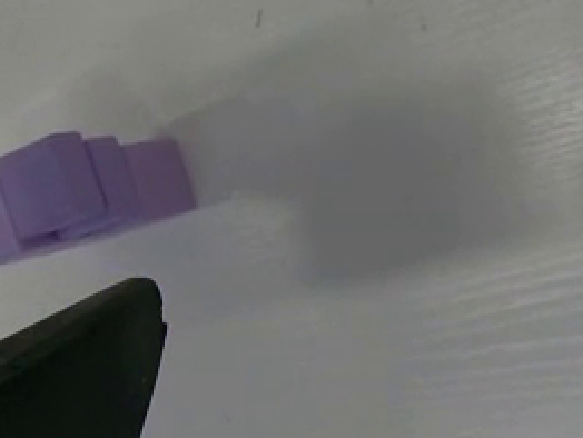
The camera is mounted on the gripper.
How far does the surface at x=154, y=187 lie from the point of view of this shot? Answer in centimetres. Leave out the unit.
34.5
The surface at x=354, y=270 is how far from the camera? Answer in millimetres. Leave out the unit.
325
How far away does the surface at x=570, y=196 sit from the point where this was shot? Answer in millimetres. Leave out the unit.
275
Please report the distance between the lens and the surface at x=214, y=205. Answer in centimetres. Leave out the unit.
35.5
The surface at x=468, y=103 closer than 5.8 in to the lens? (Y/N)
N
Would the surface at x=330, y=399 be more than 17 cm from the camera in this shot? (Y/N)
Y
